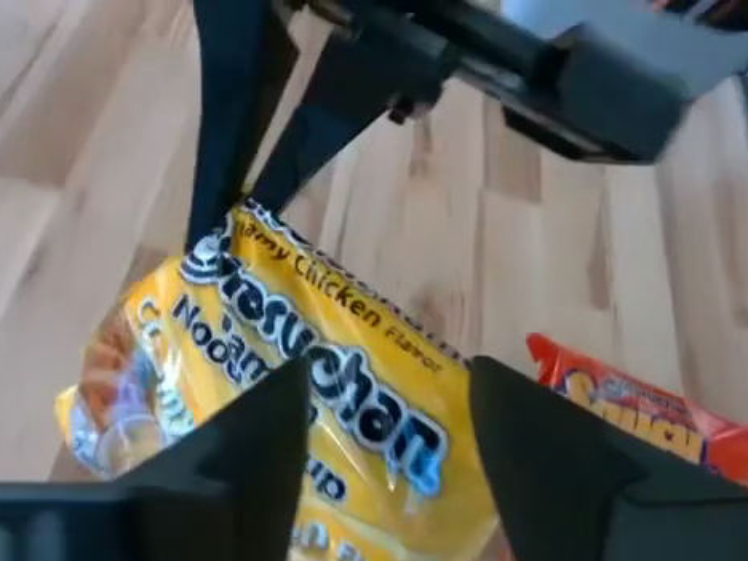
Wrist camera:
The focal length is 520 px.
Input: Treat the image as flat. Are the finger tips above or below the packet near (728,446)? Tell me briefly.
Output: The finger tips appear above the packet near (728,446) in the image.
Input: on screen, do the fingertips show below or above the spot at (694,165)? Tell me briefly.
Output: In the picture, the fingertips are below the spot at (694,165).
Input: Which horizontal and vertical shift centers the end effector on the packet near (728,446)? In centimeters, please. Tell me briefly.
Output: Move the gripper 16.8 cm right and 9.6 cm down.
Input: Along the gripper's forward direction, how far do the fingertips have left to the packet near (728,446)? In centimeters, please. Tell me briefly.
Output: Looks like 10.7 cm.
